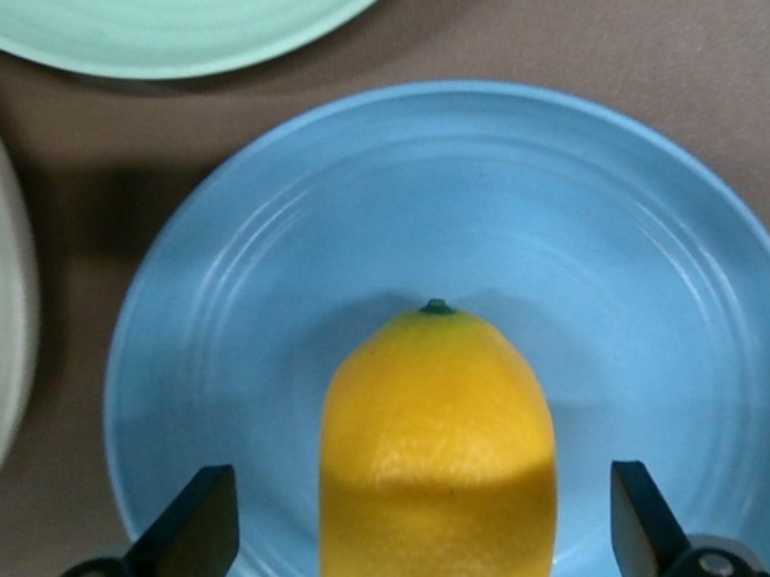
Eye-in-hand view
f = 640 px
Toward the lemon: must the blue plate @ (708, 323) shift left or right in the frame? left
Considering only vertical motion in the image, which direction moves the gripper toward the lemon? up
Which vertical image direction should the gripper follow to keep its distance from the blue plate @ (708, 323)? down
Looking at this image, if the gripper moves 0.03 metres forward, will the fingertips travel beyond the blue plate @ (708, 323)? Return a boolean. true
